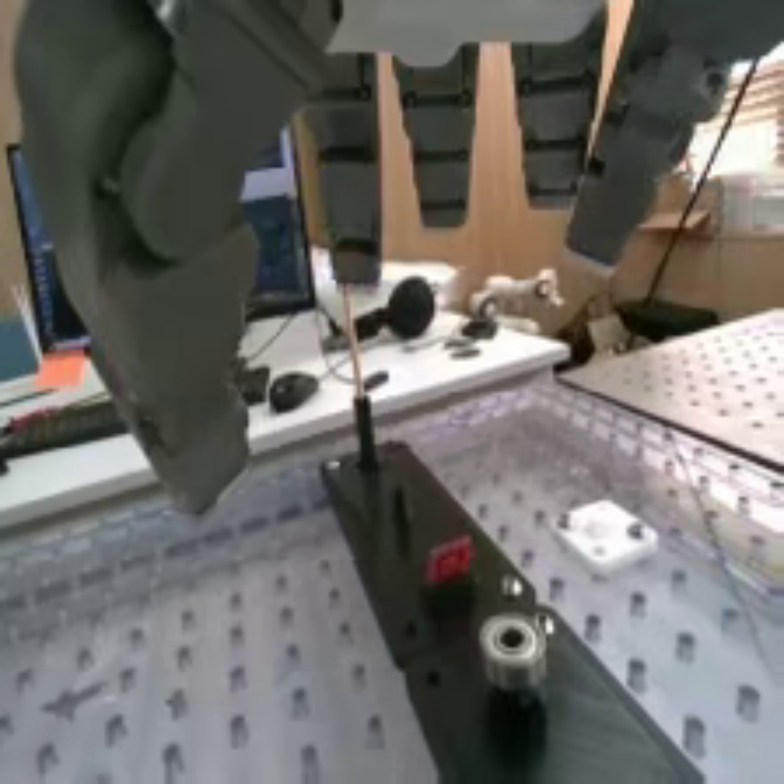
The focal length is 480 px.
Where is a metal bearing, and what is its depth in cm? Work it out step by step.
Position in the image: (512, 645)
Edges: (484, 654), (544, 654)
Size in the image = 544 - 484 = 60 px
True size: about 2.0 cm
Depth = focal length * true size / size in the image = 480 * 2.0 / 60 = 16.0 cm
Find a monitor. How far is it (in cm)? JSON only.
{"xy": [271, 190], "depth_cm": 99.5}
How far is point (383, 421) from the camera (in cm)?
77.5
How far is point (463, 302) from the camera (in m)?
2.852
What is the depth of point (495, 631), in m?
0.175
